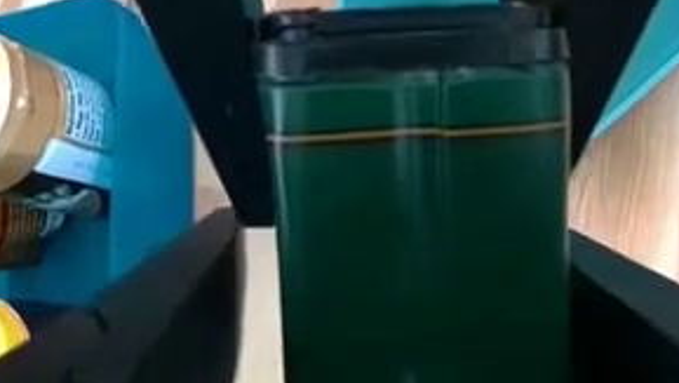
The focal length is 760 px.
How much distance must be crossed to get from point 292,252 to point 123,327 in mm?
17

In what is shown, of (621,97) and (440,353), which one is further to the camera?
(621,97)

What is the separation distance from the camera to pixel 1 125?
251mm

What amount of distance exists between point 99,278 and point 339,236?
12.18 inches

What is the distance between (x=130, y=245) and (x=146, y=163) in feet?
0.120

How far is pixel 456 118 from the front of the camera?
0.069 m

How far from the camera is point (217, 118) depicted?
8.2 centimetres

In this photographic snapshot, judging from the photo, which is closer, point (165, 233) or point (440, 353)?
point (440, 353)

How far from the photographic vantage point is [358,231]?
72 mm

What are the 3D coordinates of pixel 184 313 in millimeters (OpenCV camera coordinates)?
(-15, 12, 74)

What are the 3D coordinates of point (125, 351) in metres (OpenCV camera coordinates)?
(-0.018, 0.013, 0.066)

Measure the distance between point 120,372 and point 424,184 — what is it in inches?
1.21

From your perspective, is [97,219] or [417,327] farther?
[97,219]

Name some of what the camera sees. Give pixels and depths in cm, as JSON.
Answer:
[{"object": "black lid", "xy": [409, 41], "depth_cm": 6.8}, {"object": "dark green tin", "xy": [417, 273], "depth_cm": 7.3}]

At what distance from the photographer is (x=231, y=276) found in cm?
9.1

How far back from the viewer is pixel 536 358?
76 mm

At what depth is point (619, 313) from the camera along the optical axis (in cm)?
7.7

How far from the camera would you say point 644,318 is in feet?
0.240
